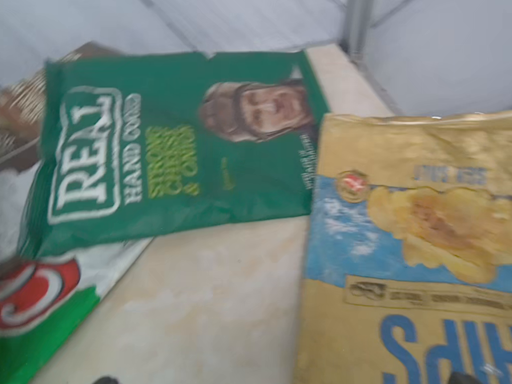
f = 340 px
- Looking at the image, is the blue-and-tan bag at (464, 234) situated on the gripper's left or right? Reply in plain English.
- To bring the tool in line with the blue-and-tan bag at (464, 234), nudge it right.
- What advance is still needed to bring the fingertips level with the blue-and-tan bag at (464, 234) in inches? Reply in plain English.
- Moving straight along its axis, the tool tip reaches the level of the blue-and-tan bag at (464, 234) after 6 inches.
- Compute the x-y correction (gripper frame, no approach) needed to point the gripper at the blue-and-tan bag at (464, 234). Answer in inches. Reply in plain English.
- To center the blue-and-tan bag at (464, 234) on the tool axis, the gripper moves 5 inches right and 2 inches down.
